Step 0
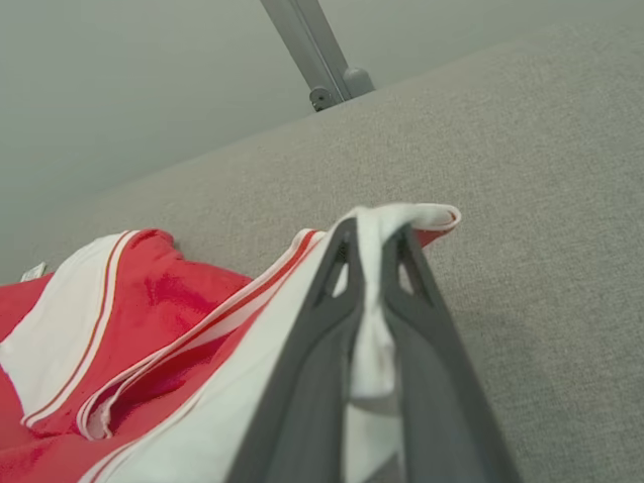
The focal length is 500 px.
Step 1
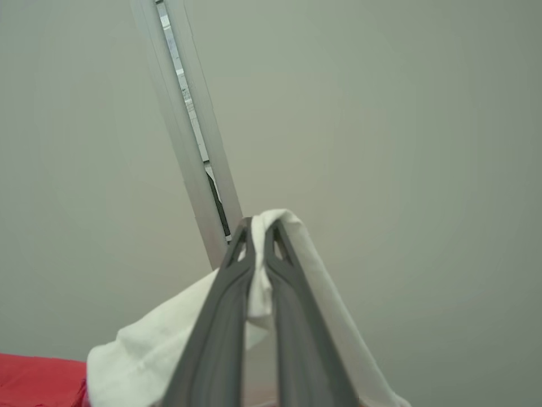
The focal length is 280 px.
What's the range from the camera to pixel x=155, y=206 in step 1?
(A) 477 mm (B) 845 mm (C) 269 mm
(A) 477 mm
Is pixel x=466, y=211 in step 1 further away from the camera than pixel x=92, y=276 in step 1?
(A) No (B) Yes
(A) No
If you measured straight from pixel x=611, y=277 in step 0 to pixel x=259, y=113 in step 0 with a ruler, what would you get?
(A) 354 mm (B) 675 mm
(B) 675 mm
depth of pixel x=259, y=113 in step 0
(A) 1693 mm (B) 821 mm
(B) 821 mm
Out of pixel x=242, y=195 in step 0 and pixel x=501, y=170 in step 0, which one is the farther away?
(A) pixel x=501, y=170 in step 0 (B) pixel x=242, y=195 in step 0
(B) pixel x=242, y=195 in step 0
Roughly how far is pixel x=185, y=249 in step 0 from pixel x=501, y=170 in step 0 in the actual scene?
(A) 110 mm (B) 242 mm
(B) 242 mm
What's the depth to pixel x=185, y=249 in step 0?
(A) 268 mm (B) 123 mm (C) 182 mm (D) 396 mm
(D) 396 mm
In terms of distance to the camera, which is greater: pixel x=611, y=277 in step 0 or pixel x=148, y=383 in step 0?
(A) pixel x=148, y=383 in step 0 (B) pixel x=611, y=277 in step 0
(A) pixel x=148, y=383 in step 0
